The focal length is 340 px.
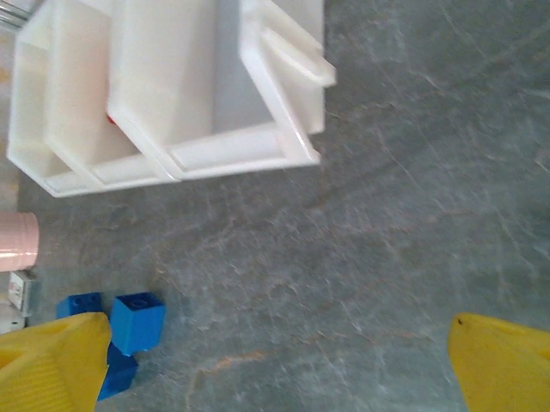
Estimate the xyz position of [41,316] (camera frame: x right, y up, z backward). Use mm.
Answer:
(-341, -163, -479)

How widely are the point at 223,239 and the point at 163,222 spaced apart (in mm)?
81

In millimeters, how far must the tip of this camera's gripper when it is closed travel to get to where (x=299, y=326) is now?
125

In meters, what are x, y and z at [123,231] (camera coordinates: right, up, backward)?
(-0.163, -0.030, -0.352)

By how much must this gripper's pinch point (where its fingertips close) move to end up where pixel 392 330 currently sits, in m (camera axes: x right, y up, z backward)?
(0.059, -0.031, -0.081)

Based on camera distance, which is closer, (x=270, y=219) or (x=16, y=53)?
(x=270, y=219)

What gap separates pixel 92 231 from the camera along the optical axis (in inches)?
15.63

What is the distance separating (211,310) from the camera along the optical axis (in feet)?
0.854

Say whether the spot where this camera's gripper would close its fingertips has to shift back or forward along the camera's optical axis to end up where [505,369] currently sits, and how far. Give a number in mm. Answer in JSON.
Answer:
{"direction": "back", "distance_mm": 22}

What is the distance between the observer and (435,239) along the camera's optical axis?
16.5cm

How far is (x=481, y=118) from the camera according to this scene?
6.14 inches

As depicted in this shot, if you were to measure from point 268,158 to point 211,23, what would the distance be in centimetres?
15.6

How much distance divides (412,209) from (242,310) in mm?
137

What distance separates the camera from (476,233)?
0.506ft

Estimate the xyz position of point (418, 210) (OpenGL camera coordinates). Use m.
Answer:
(0.072, -0.004, -0.171)

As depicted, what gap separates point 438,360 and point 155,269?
0.245m

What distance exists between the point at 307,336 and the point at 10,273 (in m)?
0.562

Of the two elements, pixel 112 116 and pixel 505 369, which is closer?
pixel 505 369

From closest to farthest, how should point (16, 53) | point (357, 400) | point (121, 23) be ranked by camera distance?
1. point (357, 400)
2. point (121, 23)
3. point (16, 53)

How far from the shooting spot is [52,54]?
296 millimetres

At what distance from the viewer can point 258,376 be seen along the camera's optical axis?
228 mm

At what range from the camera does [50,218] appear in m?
0.485

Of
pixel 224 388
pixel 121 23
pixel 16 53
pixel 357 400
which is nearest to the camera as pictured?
pixel 357 400

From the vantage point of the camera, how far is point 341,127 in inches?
7.94

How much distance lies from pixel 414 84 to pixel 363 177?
0.055 metres

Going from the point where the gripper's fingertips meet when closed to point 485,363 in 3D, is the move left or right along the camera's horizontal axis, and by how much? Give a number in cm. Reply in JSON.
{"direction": "right", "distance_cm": 4.8}

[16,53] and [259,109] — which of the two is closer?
[259,109]
